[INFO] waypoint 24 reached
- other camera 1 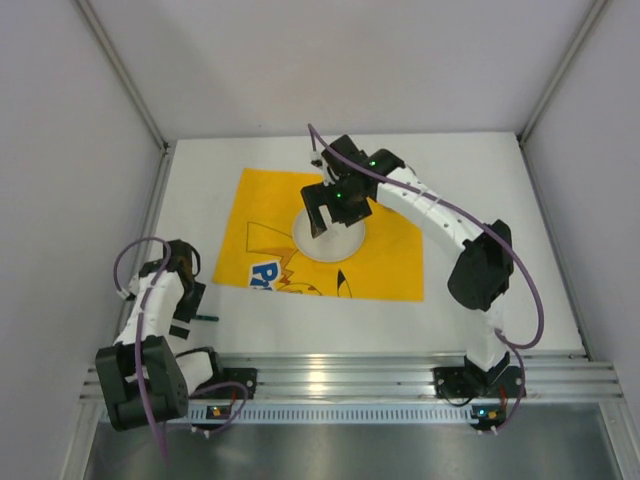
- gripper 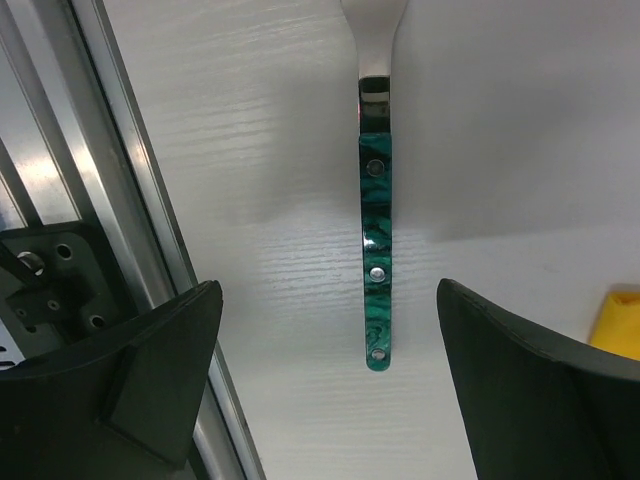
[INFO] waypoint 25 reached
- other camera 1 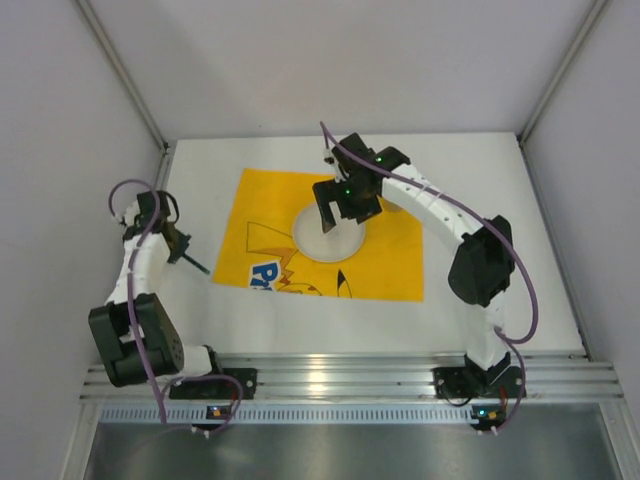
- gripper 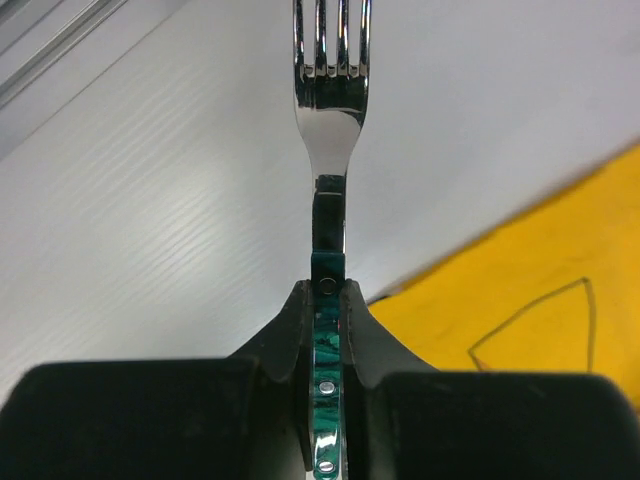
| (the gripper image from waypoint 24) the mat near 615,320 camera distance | 17.0 cm |
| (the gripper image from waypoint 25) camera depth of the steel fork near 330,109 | 12.3 cm |
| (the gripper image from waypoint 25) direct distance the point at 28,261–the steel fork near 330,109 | 19.8 cm |
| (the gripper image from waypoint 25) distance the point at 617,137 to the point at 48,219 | 33.8 cm |
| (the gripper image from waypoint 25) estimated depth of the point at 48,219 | 21.0 cm |
